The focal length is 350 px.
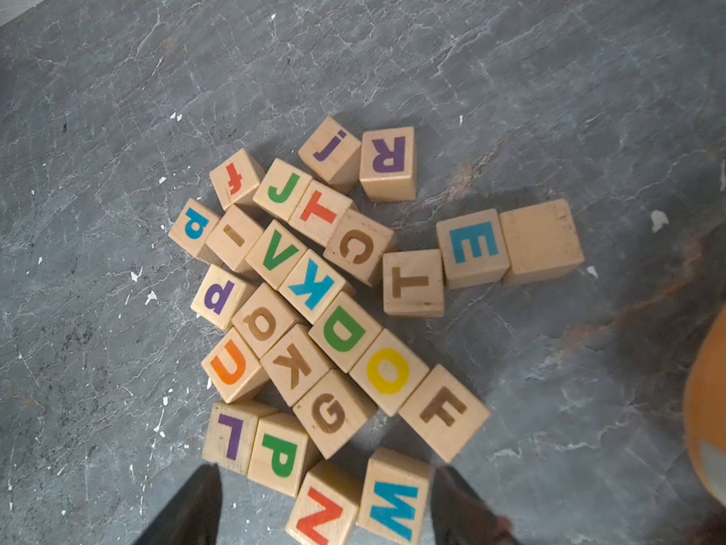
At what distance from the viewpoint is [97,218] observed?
0.926ft

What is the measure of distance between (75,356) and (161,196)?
136 mm

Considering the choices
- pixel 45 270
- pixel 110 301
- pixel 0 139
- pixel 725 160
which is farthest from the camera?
pixel 0 139

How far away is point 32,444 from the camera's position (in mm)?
252

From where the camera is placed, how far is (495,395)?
0.192 meters

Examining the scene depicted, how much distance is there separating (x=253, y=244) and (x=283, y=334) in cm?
5.5

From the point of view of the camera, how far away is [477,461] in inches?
7.38

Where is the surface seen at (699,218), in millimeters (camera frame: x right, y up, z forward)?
(164, 25, 192)

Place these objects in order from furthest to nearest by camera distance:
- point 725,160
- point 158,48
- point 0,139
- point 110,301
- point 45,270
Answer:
point 0,139, point 158,48, point 45,270, point 110,301, point 725,160

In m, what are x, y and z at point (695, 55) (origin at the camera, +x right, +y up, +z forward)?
(0.175, 0.107, 0.208)

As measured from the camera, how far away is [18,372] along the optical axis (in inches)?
10.60

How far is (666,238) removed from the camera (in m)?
0.193

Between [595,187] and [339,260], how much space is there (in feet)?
0.468

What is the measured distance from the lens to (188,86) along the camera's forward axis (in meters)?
0.288

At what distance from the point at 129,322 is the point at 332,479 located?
18.9 cm

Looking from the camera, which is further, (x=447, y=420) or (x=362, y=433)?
(x=362, y=433)

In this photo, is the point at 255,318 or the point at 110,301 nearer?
the point at 255,318

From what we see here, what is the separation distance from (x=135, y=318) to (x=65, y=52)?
289 mm

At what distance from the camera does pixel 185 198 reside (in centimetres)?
26.6

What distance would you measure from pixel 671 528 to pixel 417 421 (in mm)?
117

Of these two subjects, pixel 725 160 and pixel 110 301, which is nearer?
pixel 725 160

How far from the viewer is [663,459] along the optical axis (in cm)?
17.4

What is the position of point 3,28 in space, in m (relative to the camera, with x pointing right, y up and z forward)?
(-0.417, 0.264, 0.375)
